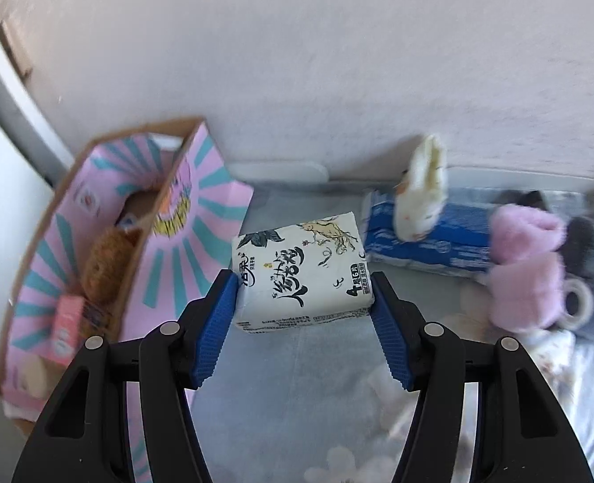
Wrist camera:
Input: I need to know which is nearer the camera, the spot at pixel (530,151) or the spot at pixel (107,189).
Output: the spot at pixel (530,151)
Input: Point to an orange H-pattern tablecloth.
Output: not found
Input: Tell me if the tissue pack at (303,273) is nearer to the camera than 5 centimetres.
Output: no
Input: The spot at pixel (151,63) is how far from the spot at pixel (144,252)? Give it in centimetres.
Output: 16.2 centimetres
